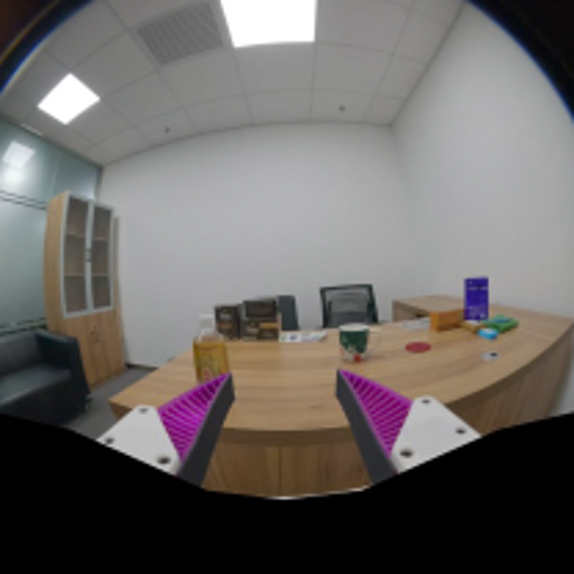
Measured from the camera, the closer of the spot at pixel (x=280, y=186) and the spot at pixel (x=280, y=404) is the spot at pixel (x=280, y=404).
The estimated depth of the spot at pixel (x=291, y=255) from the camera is 213 centimetres.
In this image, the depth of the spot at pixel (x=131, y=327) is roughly 221 centimetres.
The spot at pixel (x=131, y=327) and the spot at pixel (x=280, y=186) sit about 215 centimetres from each other.
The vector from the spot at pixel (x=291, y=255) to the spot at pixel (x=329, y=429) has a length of 188 centimetres.
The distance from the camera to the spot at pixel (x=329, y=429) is 32 centimetres.
